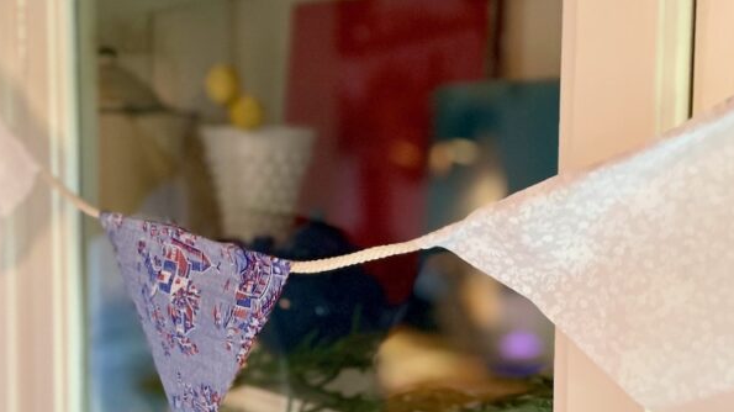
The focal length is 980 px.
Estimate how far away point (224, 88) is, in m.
0.92
